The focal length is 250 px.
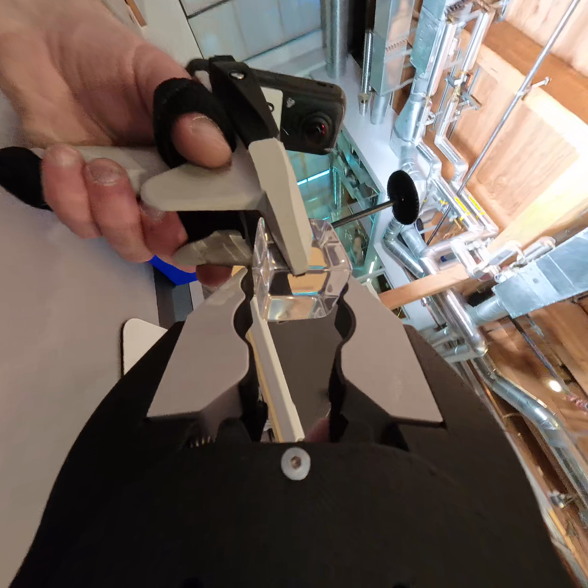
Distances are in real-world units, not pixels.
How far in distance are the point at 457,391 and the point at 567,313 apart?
3.518 meters

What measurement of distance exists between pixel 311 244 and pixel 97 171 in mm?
107

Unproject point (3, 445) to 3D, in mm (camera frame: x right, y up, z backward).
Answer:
(-210, -109, -178)

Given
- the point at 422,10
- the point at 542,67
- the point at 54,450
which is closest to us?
the point at 54,450

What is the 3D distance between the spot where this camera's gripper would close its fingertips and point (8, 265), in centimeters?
26.7

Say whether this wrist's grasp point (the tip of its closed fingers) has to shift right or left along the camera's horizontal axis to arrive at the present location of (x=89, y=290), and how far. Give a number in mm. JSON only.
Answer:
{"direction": "left", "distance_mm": 248}

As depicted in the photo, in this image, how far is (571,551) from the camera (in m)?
2.954

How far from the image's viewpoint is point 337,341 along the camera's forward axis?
408 millimetres

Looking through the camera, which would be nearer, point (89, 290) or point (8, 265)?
point (8, 265)

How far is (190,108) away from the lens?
0.316ft

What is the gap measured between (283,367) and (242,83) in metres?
0.285

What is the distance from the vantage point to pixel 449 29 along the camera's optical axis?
79.02 inches

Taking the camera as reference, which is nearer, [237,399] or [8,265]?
[237,399]

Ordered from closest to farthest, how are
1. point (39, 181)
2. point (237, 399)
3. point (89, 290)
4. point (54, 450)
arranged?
point (237, 399) → point (39, 181) → point (54, 450) → point (89, 290)

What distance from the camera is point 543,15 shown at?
192.7cm

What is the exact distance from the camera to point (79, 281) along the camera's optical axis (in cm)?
28.8

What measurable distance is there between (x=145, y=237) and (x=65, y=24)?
0.331 ft

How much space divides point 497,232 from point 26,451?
11.291 ft

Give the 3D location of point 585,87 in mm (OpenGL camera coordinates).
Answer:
(2119, 1499, -1792)

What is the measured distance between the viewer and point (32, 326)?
22.4cm

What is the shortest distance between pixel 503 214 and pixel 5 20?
3854mm

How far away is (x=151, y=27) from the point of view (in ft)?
11.425

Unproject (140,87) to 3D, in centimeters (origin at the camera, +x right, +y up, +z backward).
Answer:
(-7.3, 9.8, -11.7)

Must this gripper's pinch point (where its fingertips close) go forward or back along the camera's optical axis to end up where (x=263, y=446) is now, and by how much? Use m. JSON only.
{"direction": "back", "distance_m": 0.101}

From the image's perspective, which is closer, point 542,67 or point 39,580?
point 39,580

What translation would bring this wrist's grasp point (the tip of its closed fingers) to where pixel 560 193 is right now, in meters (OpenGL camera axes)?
(1.870, 0.690, -1.576)

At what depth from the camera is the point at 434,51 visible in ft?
7.443
